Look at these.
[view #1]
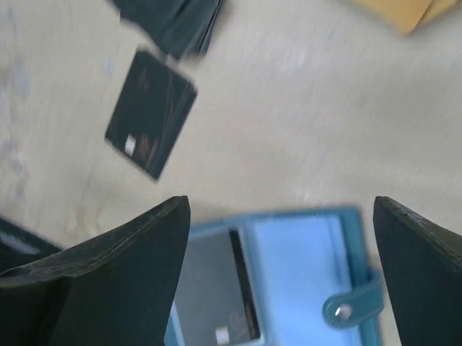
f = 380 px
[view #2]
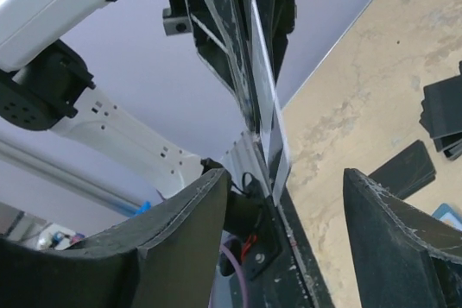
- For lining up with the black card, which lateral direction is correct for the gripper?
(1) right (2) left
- 1
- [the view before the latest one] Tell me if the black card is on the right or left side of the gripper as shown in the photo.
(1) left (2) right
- 1
